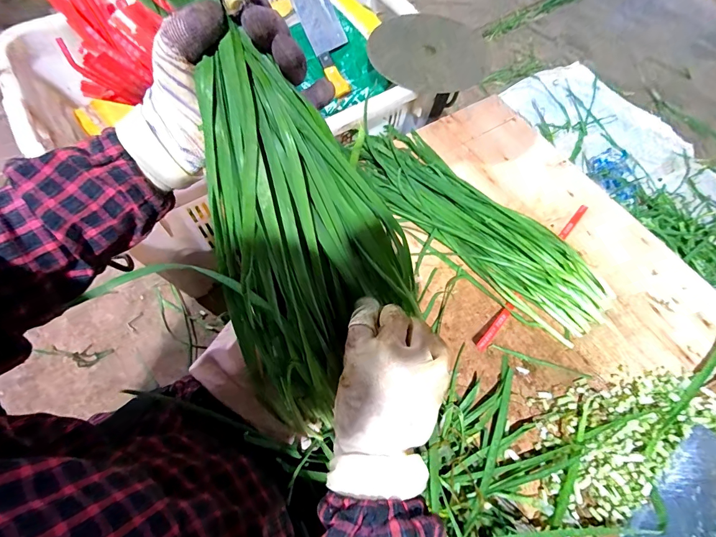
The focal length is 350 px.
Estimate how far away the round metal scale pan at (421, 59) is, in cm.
61.1
